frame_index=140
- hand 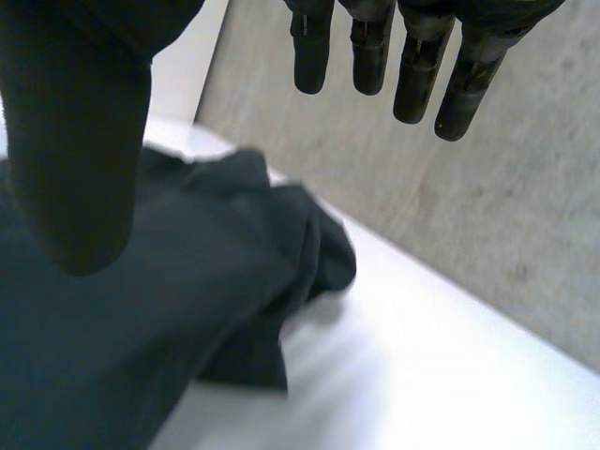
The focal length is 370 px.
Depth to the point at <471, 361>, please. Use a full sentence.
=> Along the camera's viewing axis, the point at <471, 361> is 46.5 cm out.
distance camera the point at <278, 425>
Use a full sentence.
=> Looking through the camera, the point at <278, 425> is about 32.9 cm away.
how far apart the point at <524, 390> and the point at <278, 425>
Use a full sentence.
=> The distance from the point at <524, 390> to the point at <278, 425> is 32.3 cm.
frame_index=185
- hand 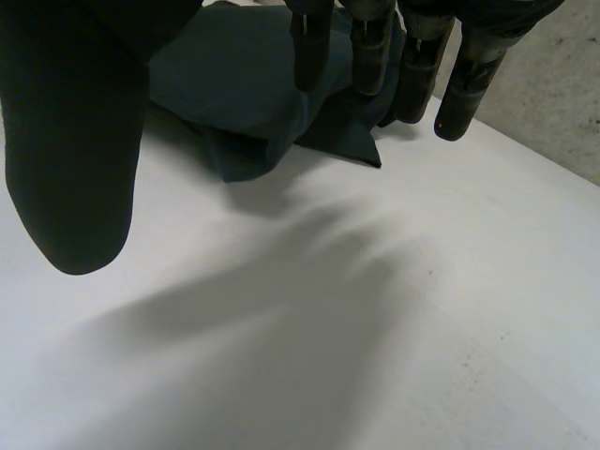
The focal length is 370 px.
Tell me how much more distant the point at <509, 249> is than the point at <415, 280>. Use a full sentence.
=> The depth gap between the point at <415, 280> and the farther point at <509, 249> is 6.0 cm.
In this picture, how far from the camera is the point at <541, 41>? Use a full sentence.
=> The camera is separated from the point at <541, 41> by 56.8 cm.
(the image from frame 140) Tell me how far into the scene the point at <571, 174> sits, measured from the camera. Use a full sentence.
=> The camera sees the point at <571, 174> at a depth of 51.0 cm.
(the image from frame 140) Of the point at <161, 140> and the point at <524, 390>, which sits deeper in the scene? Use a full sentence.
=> Of the point at <161, 140> and the point at <524, 390>, the one sitting further away is the point at <161, 140>.
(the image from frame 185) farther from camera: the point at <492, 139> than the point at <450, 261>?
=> Yes.
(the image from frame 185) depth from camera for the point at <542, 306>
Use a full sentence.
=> By my estimate, the point at <542, 306> is 37.3 cm from the camera.
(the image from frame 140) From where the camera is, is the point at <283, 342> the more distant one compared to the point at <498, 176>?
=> No.
